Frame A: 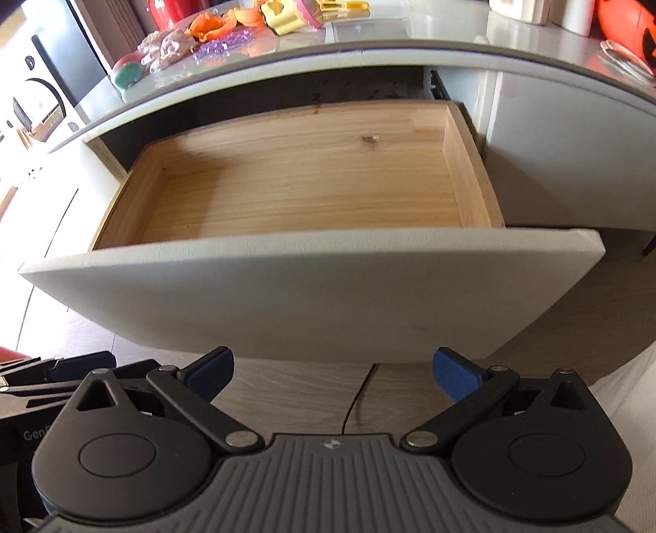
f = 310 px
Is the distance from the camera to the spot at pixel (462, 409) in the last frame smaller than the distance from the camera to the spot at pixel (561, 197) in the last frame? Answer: yes
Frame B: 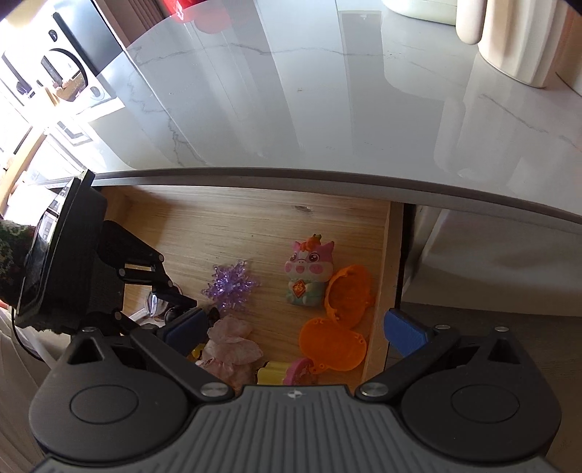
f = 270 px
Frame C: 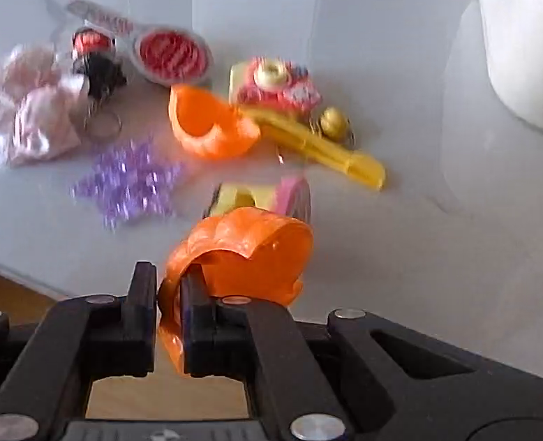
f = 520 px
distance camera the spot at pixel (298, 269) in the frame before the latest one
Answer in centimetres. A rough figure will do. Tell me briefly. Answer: 25 centimetres, roughly.
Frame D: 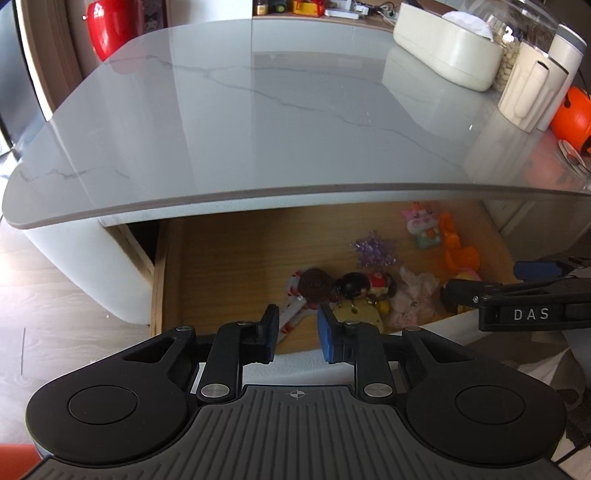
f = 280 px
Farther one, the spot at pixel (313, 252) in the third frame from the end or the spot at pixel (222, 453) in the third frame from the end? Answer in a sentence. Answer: I think the spot at pixel (313, 252) in the third frame from the end.
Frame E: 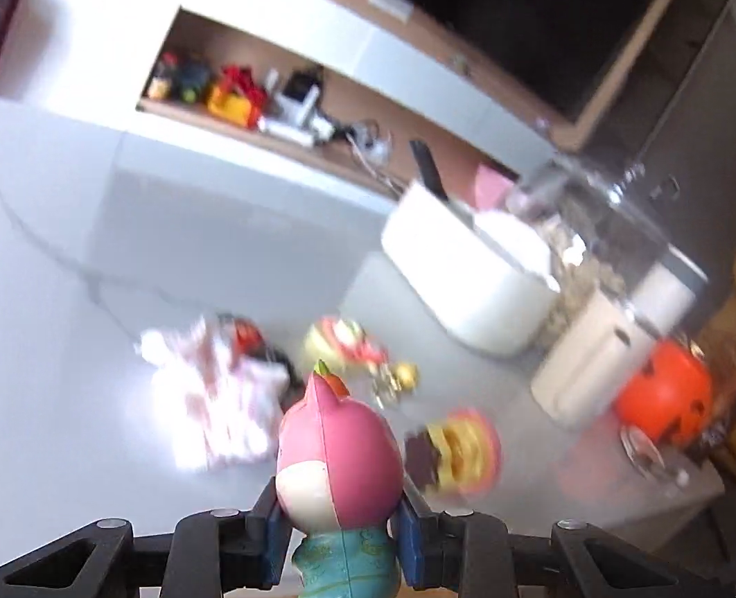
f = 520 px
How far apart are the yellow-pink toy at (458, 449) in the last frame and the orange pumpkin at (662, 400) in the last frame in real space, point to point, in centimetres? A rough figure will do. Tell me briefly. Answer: It's about 42 centimetres.
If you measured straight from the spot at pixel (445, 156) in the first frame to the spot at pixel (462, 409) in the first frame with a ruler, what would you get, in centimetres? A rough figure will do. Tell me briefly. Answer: It's about 34 centimetres.
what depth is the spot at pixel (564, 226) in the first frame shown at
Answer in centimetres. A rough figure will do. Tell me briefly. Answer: The depth is 36 centimetres.
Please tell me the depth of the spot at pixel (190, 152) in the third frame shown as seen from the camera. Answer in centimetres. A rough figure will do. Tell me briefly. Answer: About 30 centimetres.
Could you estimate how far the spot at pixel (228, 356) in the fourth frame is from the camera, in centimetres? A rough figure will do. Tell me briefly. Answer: Roughly 8 centimetres from the viewpoint.
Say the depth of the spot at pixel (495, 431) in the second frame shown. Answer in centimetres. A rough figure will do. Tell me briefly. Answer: Somewhere near 3 centimetres.
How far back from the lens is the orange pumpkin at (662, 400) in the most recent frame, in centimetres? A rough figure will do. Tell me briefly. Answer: About 57 centimetres.
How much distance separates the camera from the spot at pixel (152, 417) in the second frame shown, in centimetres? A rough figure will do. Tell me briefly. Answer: About 4 centimetres.
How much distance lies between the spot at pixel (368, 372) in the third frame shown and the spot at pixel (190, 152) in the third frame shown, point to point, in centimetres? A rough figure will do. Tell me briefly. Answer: Around 24 centimetres.
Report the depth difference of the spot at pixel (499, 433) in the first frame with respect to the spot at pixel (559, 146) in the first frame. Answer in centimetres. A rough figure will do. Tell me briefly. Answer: Close to -18 centimetres.
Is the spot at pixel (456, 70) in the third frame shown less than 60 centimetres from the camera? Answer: yes
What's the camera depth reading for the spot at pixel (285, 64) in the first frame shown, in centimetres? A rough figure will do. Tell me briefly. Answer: The depth is 19 centimetres.
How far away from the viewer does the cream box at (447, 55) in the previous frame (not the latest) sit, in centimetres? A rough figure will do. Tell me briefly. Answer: I'd say 31 centimetres.
